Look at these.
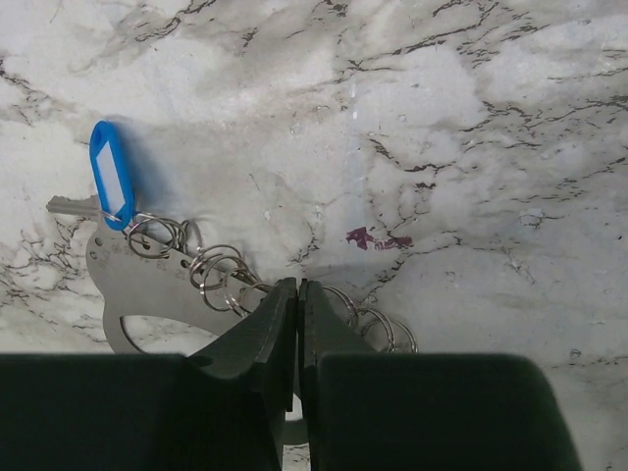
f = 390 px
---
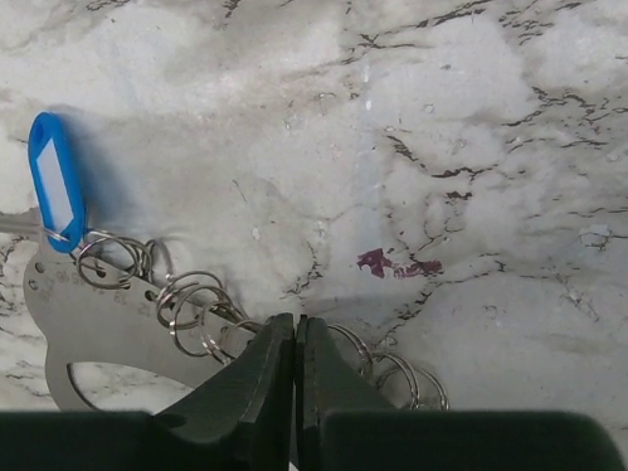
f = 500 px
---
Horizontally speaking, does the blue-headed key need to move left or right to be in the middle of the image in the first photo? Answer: Right.
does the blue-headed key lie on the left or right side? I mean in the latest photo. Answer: Left.
